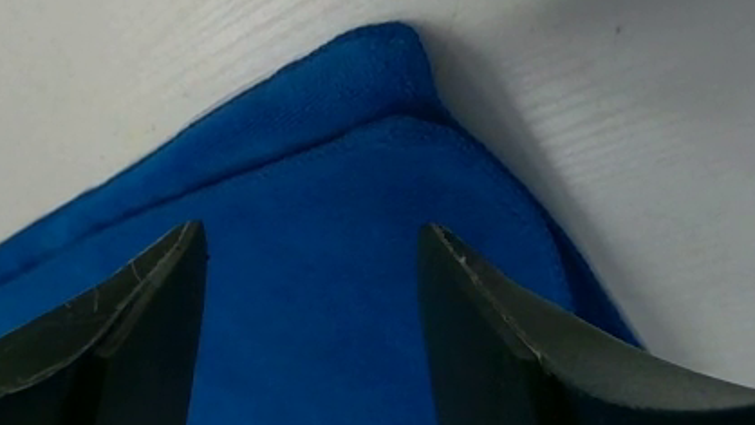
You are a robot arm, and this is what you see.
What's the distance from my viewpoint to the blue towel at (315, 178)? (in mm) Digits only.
226

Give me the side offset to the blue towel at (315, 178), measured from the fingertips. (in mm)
right 1

